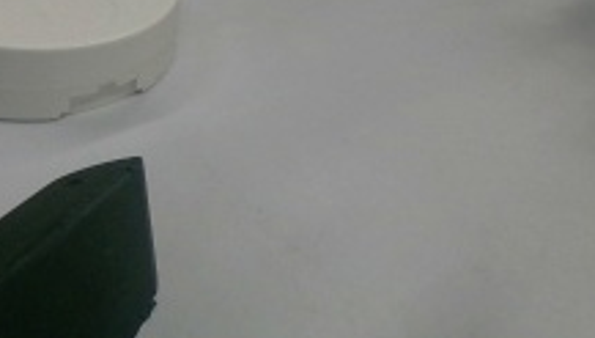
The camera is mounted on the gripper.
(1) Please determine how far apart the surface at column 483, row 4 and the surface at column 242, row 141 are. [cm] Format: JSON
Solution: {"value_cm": 20.4}
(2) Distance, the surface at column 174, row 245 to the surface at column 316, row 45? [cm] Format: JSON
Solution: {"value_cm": 12.9}
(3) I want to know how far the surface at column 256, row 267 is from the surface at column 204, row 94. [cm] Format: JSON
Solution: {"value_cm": 8.0}
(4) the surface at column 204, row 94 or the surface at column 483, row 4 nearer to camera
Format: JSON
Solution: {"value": "surface at column 204, row 94"}
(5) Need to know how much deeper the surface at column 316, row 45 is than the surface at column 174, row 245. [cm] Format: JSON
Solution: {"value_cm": 9.1}
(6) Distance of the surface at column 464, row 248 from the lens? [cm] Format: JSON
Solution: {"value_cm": 20.9}
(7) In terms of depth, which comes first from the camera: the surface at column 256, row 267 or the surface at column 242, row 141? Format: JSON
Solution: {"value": "surface at column 256, row 267"}
